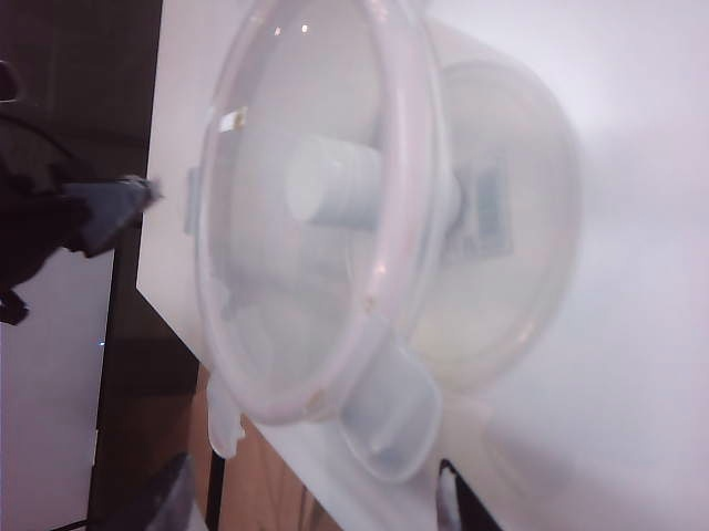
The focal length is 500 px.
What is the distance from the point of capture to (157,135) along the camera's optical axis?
778mm

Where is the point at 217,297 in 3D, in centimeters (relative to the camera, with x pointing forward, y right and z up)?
(23.4, -6.6, -1.5)

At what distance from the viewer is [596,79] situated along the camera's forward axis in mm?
170

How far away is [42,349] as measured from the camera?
4.187ft

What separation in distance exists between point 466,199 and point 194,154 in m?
0.462

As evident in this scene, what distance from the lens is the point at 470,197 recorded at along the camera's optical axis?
216 mm

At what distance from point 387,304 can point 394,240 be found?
1.8 cm

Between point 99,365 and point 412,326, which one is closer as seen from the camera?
point 412,326

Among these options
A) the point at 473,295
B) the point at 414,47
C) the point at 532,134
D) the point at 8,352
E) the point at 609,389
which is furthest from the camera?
the point at 8,352

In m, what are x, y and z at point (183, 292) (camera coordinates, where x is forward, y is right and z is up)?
(0.573, -0.202, -0.033)

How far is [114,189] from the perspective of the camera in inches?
11.77

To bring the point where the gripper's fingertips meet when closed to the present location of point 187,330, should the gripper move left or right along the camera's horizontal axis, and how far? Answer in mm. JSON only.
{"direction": "left", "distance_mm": 178}

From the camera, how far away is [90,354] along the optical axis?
1.341m

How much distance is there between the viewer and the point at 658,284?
5.90 inches

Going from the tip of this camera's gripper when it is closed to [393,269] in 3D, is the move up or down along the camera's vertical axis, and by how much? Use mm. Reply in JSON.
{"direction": "up", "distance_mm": 36}

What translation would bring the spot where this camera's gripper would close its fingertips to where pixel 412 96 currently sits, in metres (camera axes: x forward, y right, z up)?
(0.034, 0.022, 0.080)

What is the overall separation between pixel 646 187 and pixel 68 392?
148.9 cm

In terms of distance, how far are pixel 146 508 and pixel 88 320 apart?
142.5 cm

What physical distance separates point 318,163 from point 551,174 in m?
0.085

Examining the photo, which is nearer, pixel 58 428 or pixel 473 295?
pixel 473 295

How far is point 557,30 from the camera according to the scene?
7.26 inches

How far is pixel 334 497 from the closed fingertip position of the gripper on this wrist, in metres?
0.222

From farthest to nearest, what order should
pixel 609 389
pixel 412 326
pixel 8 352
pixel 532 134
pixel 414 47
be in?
1. pixel 8 352
2. pixel 412 326
3. pixel 532 134
4. pixel 609 389
5. pixel 414 47

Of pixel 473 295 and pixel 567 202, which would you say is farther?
pixel 473 295

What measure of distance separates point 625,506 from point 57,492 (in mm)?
1559

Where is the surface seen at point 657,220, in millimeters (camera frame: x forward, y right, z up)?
(151, 89, 13)

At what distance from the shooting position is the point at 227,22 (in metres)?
0.523
